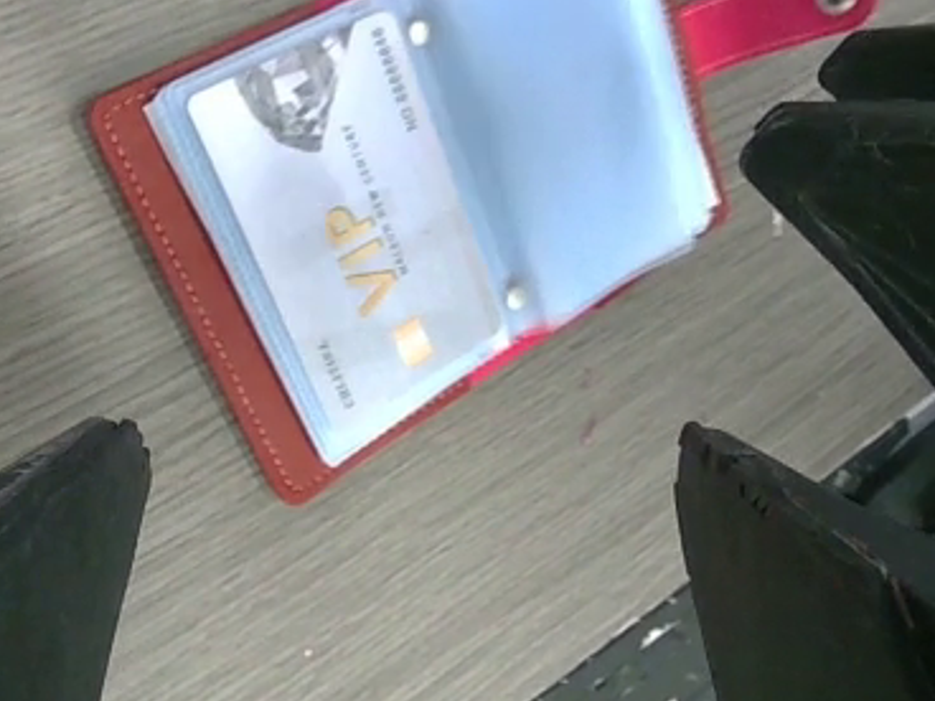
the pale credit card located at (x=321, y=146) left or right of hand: left
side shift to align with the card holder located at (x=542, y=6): 3.3cm right
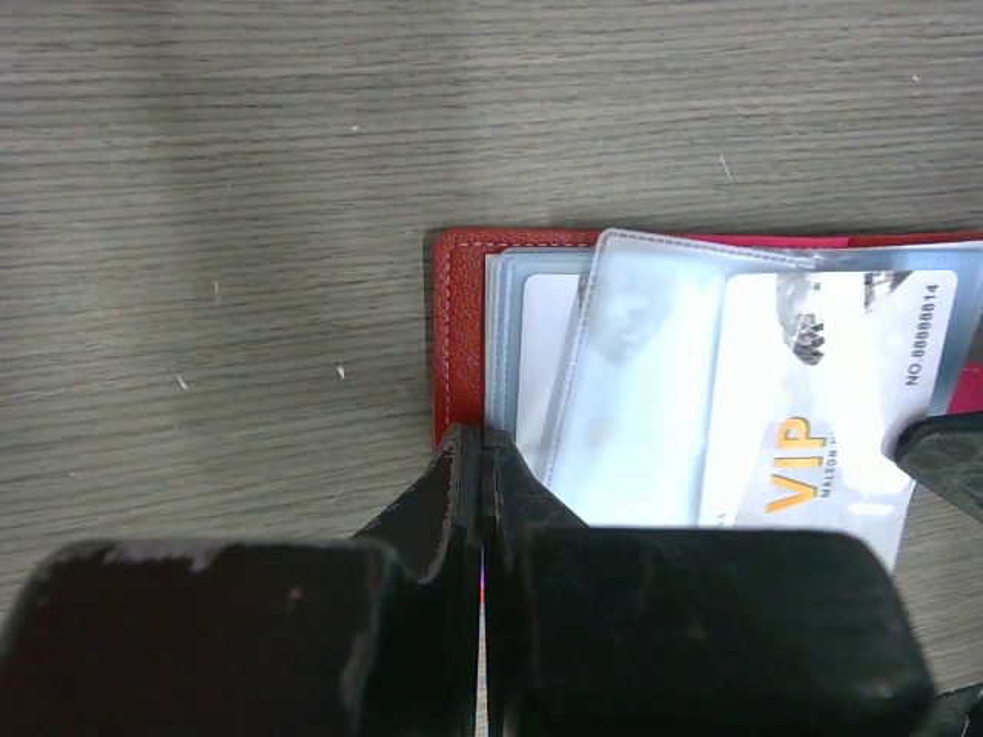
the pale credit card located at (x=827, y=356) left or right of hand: right
